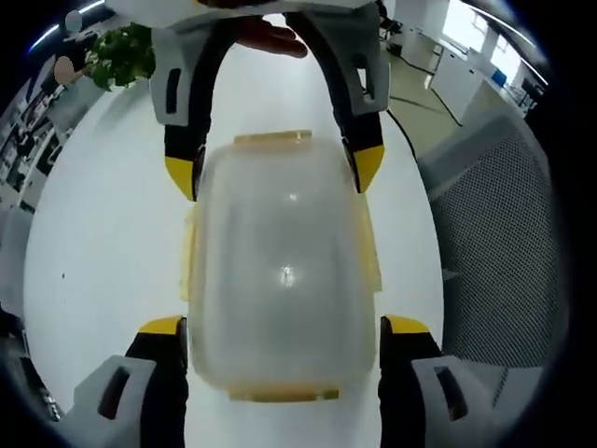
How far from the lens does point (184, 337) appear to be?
0.272 feet

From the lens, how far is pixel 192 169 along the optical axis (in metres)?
0.11

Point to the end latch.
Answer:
(272, 139)

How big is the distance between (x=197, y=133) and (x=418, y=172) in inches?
9.82

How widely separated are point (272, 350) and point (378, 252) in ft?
0.44

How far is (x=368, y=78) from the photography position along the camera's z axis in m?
0.07

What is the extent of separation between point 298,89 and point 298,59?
0.539 feet

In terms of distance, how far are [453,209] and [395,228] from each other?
0.336 feet

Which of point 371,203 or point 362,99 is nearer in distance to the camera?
point 362,99

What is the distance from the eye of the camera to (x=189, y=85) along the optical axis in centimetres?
7.2

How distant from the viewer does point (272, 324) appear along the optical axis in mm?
149

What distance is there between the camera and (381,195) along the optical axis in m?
0.20

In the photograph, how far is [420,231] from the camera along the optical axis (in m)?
0.18

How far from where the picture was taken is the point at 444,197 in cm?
20.3

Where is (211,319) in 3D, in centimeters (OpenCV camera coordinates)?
(-7.4, 8.4, 15.5)

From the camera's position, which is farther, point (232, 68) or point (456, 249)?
point (232, 68)

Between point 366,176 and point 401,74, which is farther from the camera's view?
point 401,74

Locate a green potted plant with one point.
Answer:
[119, 53]

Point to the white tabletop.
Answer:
[103, 243]

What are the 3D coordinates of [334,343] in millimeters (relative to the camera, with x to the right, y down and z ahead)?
(35, 99, 144)
